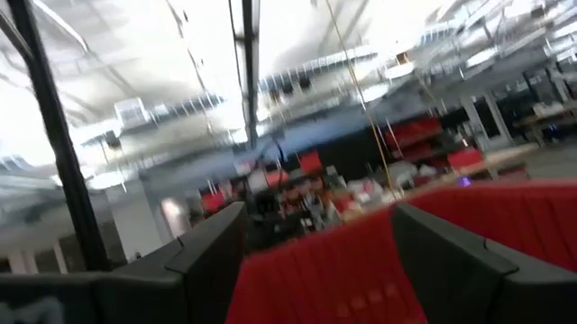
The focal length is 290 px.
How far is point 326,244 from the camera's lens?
0.483m

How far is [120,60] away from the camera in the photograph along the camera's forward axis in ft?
9.960

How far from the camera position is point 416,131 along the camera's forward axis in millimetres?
4787

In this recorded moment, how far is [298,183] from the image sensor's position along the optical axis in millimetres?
2316

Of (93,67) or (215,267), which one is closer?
(215,267)

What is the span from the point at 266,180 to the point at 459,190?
1889mm

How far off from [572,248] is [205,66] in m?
3.806

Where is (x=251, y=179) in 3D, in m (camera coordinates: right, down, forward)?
(-0.301, 0.125, 2.314)

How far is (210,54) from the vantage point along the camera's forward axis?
343.7cm

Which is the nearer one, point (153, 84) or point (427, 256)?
point (427, 256)

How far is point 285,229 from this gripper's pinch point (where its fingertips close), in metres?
0.505

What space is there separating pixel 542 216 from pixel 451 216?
0.569 ft

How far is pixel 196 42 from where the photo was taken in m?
3.164

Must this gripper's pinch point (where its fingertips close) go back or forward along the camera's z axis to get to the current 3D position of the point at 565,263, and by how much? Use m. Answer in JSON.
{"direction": "forward", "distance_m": 0.222}

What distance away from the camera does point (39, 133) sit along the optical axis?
3721mm

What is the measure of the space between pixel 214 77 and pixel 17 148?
8.571 feet

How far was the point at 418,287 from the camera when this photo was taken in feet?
0.284

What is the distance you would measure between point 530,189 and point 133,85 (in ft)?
13.257

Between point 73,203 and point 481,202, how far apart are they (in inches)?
31.97

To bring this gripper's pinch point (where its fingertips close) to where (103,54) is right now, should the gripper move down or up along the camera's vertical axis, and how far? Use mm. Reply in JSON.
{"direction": "up", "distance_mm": 1137}

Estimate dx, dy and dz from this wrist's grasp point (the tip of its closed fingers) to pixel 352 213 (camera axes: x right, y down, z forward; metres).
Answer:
(0.498, 0.384, 2.228)

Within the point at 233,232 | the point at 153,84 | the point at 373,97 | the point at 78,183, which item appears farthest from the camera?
the point at 373,97

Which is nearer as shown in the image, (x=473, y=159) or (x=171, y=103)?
(x=473, y=159)

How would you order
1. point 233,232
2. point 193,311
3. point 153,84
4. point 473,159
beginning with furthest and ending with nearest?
point 153,84 → point 473,159 → point 233,232 → point 193,311

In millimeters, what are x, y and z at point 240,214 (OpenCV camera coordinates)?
(-16, 16, 93)

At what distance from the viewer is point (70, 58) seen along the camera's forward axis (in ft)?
9.296

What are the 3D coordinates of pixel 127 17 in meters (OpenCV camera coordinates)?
(-1.466, -1.324, 2.591)
